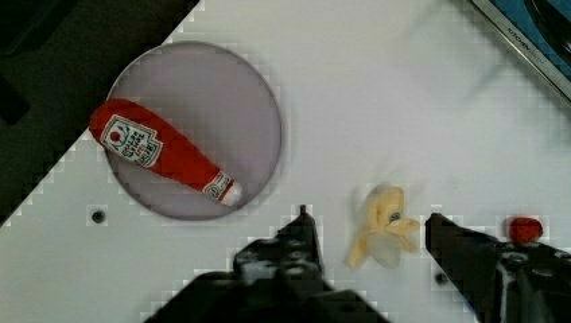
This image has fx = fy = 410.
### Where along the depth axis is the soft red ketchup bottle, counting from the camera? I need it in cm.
It's about 53.5 centimeters away.

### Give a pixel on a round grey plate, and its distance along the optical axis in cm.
(232,94), 60.1 centimeters

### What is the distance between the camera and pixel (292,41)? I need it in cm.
60.5 centimeters from the camera.

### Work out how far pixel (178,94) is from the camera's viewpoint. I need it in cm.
Somewhere near 58.9 centimeters.

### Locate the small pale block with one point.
I don't see the small pale block anywhere in the frame.

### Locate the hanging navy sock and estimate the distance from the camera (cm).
I can't see the hanging navy sock here.

